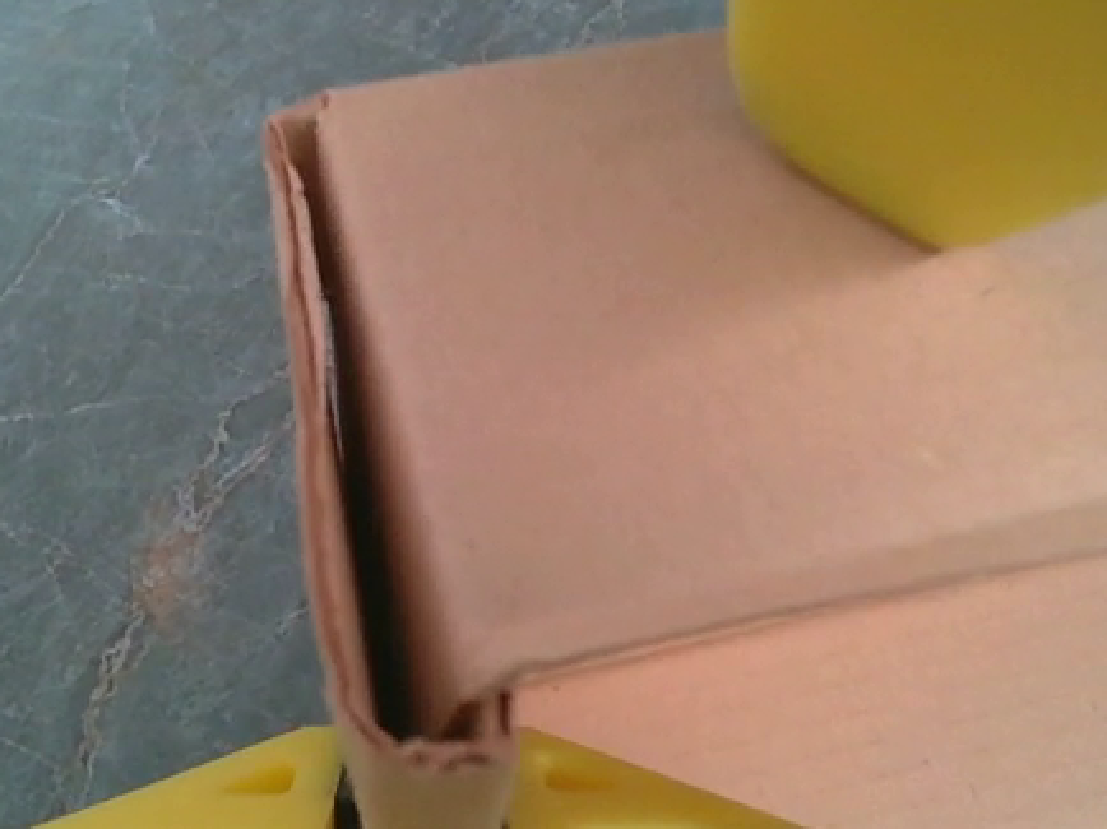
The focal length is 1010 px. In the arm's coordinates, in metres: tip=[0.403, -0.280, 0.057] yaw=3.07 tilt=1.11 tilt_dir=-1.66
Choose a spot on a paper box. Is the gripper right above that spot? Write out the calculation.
Paper box: pixel (631, 394)
Where the gripper would land: (418, 774)
Error right in the picture ~ 0.014 m
Error up in the picture ~ 0.012 m
Picture right, in the arm's axes = (cos(yaw), sin(yaw)) = (cos(3.07), sin(3.07)) = (-0.997, 0.072)
Picture up, in the arm's axes = (-sin(yaw), cos(yaw)) = (-0.072, -0.997)
Move = error right * picture right + error up * picture up = 0.014 * (-0.997, 0.072) + 0.012 * (-0.072, -0.997) = (-0.015, -0.011) m
New position = tip + move = (0.403, -0.280) + (-0.015, -0.011) = (0.388, -0.291) m
Length of the move = sqrt((-0.015)**2 + (-0.011)**2) = 0.019 m
Lined up (within 0.02 m)? 0.019 < 0.02, so yes
